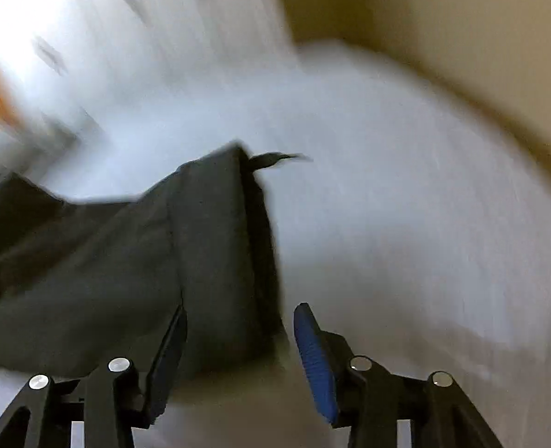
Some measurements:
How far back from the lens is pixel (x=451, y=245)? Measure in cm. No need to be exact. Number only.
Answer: 34
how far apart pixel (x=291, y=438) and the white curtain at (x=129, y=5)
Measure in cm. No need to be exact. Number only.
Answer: 236
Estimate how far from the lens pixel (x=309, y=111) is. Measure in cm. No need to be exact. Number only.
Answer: 96
